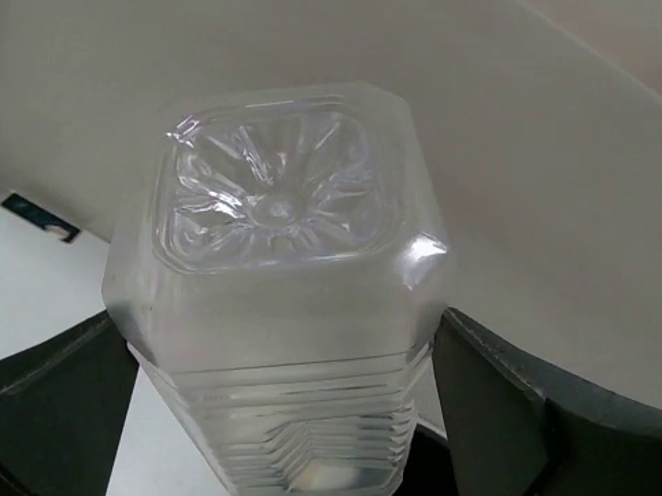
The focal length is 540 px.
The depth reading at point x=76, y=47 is 0.580 m.
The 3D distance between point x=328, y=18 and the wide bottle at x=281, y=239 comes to 0.435 m.
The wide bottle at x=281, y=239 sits 0.119 m from the camera.
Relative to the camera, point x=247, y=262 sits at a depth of 0.116 m.
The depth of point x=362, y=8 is 0.488 m.
